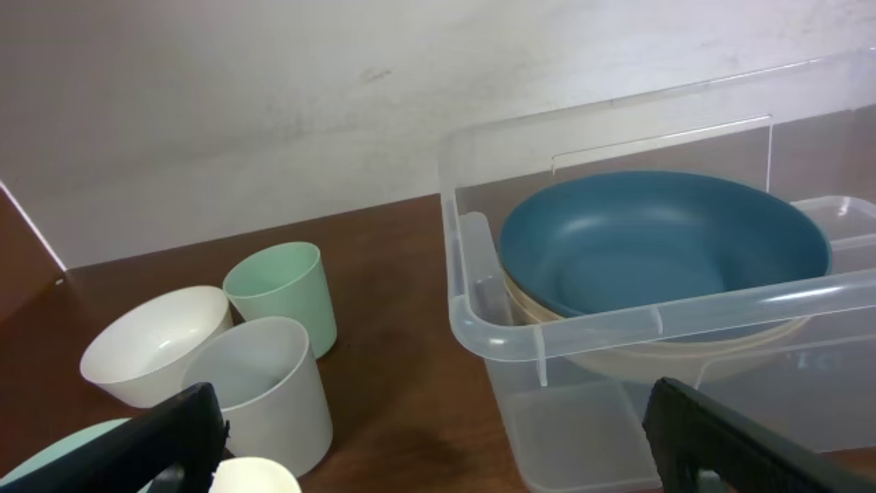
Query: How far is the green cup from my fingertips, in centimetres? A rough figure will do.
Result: About 26 cm
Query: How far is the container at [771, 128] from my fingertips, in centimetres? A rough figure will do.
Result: About 43 cm
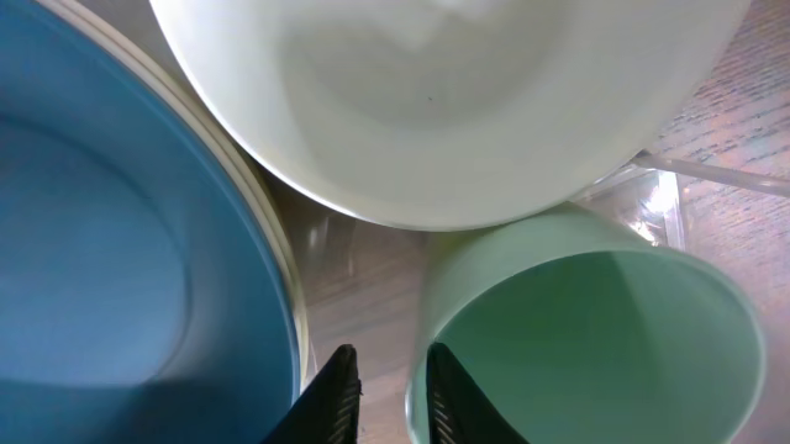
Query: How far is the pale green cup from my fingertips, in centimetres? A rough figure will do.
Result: About 9 cm
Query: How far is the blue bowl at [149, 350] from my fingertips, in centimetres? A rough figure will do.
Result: About 11 cm
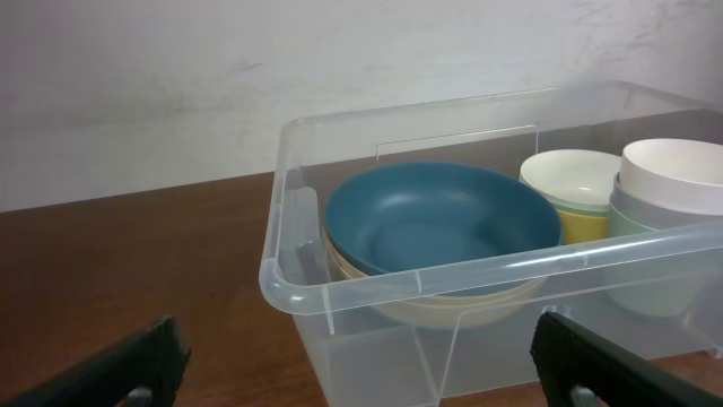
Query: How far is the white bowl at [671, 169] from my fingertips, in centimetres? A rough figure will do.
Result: About 27 cm
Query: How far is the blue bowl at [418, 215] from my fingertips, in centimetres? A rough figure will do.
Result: About 31 cm
